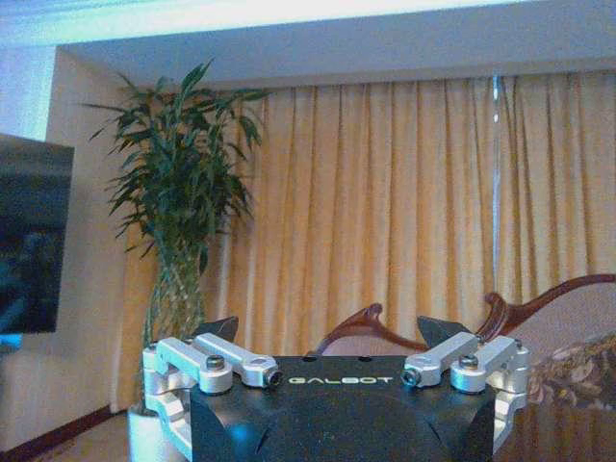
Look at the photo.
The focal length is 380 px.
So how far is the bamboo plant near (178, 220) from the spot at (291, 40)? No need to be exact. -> Approximately 4 feet.
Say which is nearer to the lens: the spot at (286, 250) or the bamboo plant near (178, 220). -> The bamboo plant near (178, 220) is in front.
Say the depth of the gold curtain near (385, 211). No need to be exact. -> The depth is 8 feet.
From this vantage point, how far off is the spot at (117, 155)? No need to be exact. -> Roughly 9 feet.
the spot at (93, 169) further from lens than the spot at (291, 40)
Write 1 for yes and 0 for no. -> 1
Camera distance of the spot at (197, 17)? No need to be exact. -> 6 feet or so.
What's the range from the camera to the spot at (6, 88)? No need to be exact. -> Maybe 7 feet.
